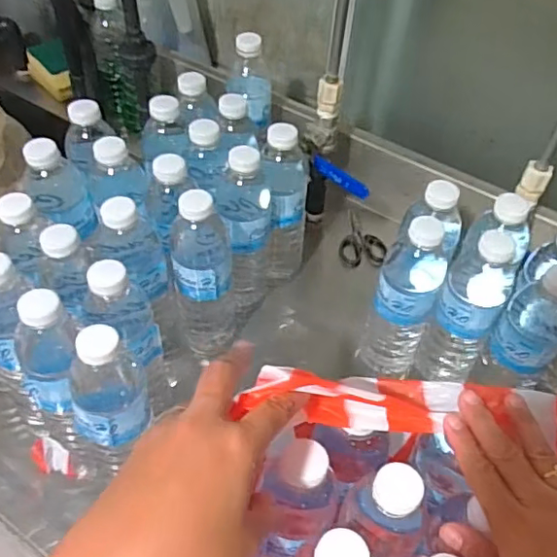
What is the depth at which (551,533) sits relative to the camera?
0.296 m

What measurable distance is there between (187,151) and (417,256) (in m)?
0.274

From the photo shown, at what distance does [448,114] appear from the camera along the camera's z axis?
0.808 meters

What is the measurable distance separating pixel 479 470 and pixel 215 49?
0.874 meters

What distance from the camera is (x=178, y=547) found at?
24.6cm

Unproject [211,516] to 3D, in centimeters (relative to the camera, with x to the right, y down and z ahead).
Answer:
(-3.1, 10.9, 25.5)

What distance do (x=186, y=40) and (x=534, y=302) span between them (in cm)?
70.9

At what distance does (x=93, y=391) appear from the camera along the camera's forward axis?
459mm

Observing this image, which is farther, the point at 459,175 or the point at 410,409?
the point at 459,175

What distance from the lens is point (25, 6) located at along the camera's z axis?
3.563 ft

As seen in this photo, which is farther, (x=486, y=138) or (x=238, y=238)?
(x=486, y=138)

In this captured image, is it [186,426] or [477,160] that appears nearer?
[186,426]

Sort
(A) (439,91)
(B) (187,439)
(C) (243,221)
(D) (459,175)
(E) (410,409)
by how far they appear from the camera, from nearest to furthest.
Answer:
(B) (187,439) < (E) (410,409) < (C) (243,221) < (D) (459,175) < (A) (439,91)

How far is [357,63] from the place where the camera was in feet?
2.729

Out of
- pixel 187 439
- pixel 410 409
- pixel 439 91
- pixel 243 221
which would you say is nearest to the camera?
pixel 187 439

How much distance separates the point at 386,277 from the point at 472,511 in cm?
25.6

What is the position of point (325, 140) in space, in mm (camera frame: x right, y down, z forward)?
(57, -166, 709)

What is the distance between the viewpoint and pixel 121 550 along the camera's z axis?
24.0cm

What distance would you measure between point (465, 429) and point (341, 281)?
52.7 cm

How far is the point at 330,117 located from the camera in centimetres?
69.7

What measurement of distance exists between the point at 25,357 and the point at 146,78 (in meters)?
0.512

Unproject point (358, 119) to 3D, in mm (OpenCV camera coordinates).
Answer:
(119, -236, 872)

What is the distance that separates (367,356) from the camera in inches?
25.99
